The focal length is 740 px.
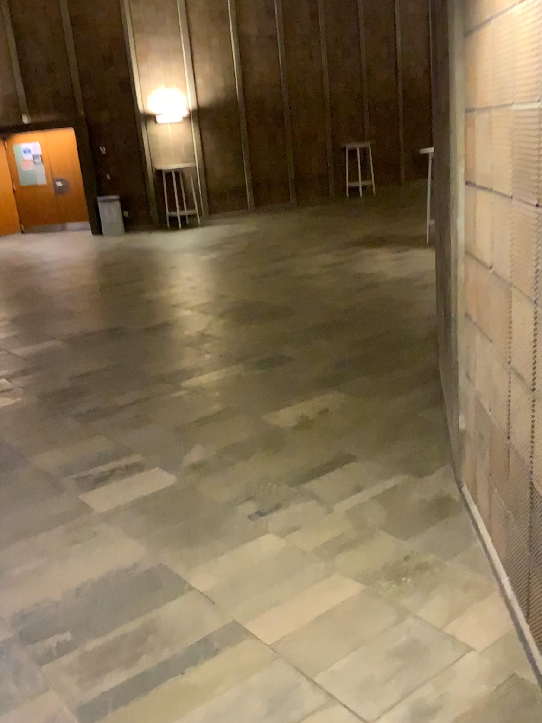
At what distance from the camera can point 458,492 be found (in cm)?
322

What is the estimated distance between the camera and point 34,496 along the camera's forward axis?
360 centimetres

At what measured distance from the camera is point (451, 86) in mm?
3163

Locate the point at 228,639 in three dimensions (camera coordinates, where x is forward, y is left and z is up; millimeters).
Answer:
(2435, 140, -921)

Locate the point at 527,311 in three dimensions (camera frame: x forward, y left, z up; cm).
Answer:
(196, -68, 13)

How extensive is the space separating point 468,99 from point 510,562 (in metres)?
1.53

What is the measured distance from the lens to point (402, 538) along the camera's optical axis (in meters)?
2.94

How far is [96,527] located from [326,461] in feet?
3.84

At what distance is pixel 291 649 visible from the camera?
235 cm

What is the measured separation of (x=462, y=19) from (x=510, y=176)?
93 cm

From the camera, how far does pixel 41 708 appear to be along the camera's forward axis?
2.19m

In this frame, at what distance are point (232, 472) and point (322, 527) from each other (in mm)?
750

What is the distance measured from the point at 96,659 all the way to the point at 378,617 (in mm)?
937

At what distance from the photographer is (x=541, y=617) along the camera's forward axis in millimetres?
1996

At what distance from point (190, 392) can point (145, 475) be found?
124 centimetres

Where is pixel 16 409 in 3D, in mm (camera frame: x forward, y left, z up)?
(4888, 1692, -319)

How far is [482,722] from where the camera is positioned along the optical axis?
78.3 inches

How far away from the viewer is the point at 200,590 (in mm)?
2727
